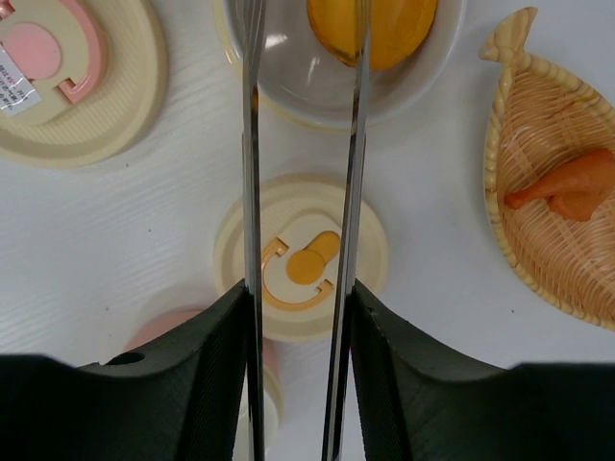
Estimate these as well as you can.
Estimate depth: the bowl at [288, 96].
=> 187 mm
The surface at [381, 20] and the surface at [406, 382]: which one is nearer to the camera?
=> The surface at [406, 382]
camera distance: the surface at [78, 292] less than the surface at [347, 90]? True or false?
=> False
